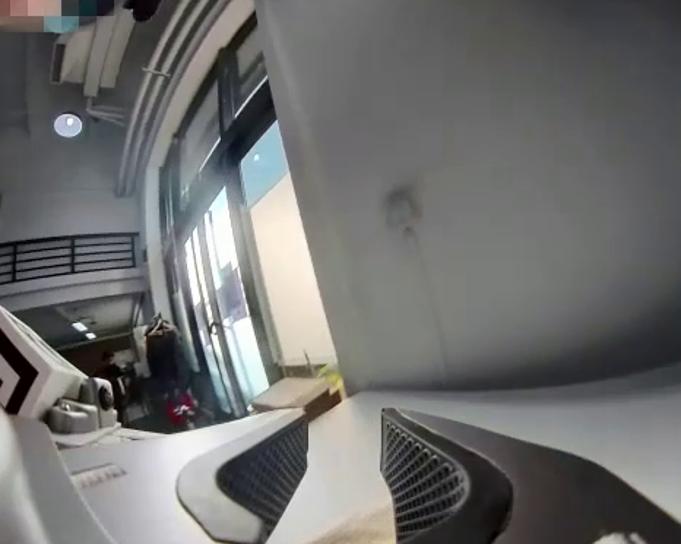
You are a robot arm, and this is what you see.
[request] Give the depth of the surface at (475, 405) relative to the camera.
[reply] about 381 mm
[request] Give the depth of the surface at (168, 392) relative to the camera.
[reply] about 2122 mm
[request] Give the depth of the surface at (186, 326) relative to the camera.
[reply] about 2667 mm
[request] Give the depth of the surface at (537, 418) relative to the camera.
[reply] about 257 mm
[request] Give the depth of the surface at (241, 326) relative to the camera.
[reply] about 1743 mm
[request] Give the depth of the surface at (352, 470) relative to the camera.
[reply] about 298 mm
